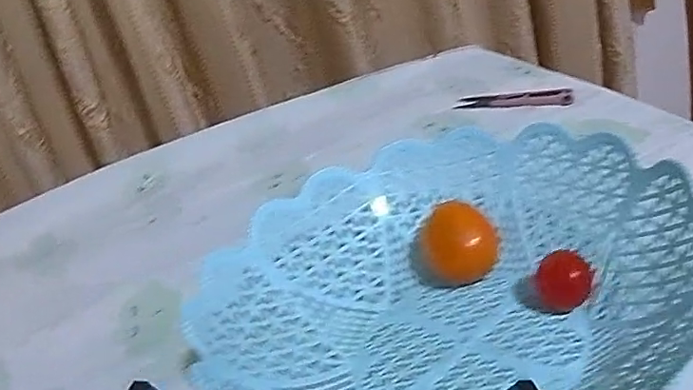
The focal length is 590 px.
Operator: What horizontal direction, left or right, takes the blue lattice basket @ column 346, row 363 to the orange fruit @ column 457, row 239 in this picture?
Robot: Right
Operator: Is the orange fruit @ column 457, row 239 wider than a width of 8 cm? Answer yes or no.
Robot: No
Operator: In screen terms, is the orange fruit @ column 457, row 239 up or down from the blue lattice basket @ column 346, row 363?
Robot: Up
